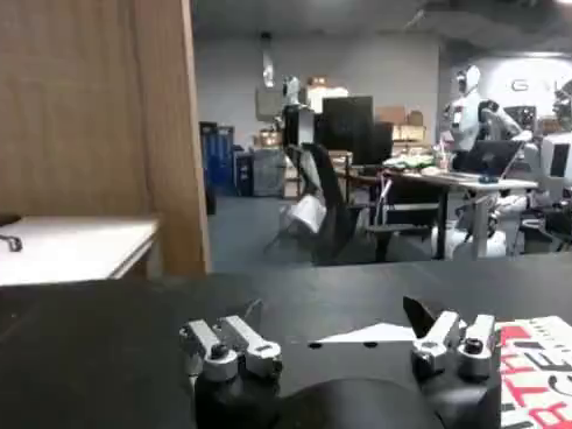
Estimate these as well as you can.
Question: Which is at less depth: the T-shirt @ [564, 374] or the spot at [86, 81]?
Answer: The T-shirt @ [564, 374]

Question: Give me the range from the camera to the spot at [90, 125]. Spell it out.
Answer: One hundred thirty-four centimetres

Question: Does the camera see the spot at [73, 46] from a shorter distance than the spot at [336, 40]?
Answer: Yes

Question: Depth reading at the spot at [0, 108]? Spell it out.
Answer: One hundred twenty-five centimetres

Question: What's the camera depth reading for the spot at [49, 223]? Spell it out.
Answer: One hundred thirteen centimetres

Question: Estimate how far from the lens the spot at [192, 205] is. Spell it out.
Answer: One hundred nine centimetres

